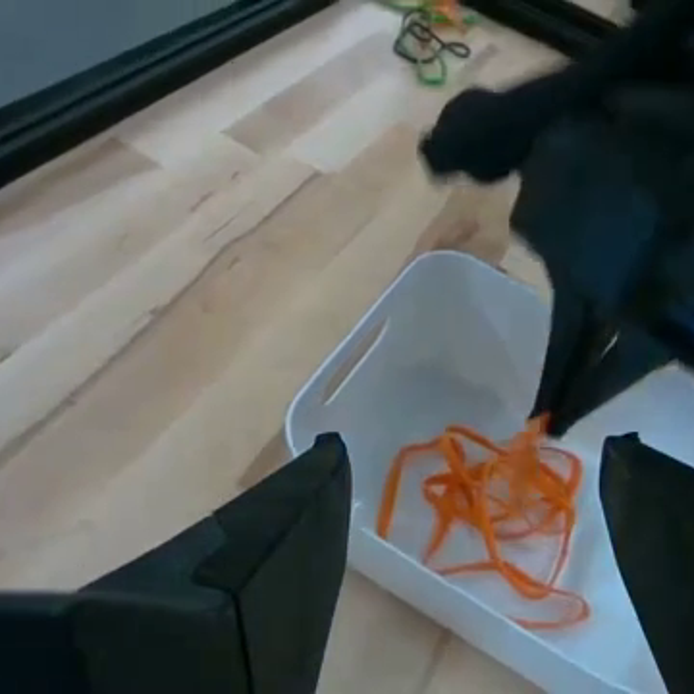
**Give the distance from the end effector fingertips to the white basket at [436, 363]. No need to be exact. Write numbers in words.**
ten inches

